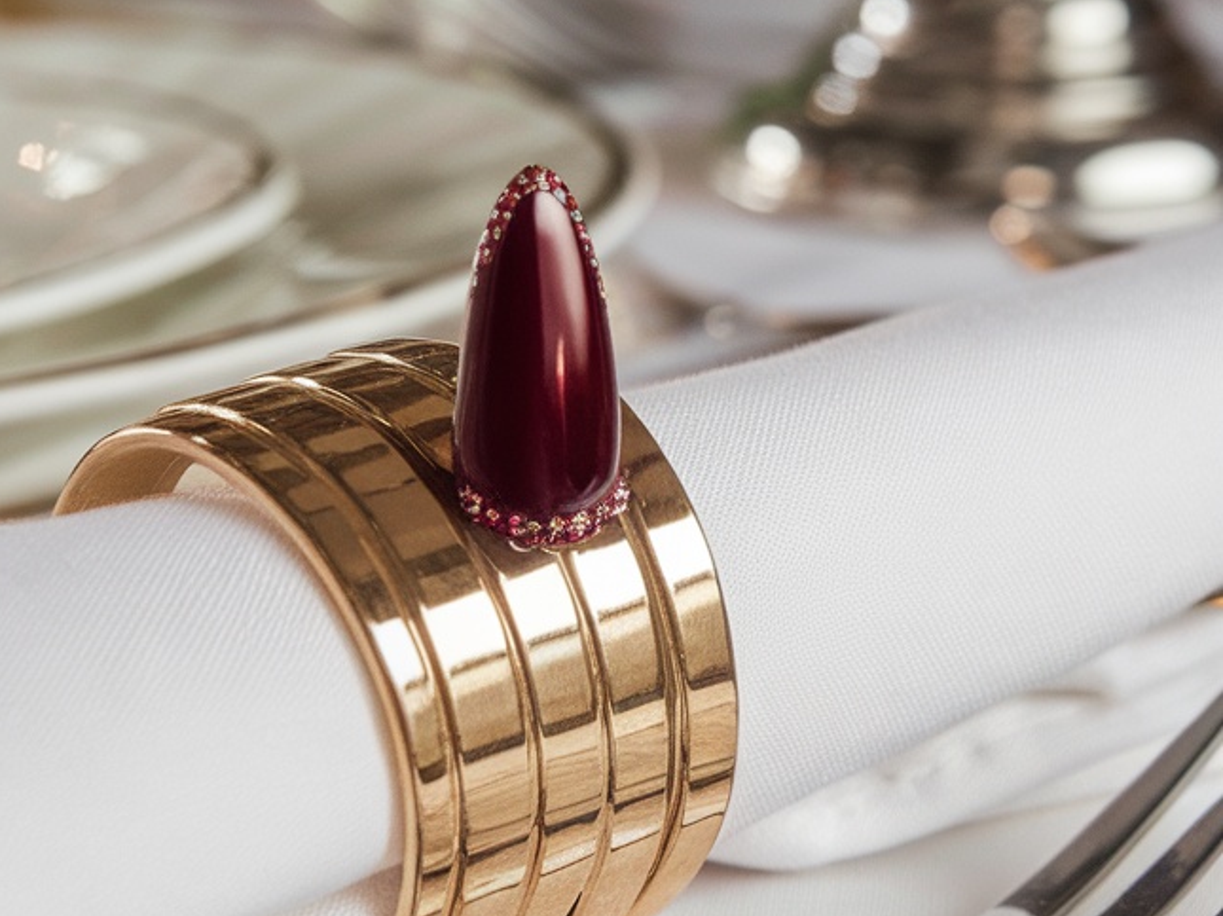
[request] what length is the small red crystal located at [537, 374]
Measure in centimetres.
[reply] About 2.6cm
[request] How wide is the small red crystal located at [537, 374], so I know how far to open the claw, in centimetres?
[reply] About 1.1cm
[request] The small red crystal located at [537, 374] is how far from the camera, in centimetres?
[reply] About 27.6cm
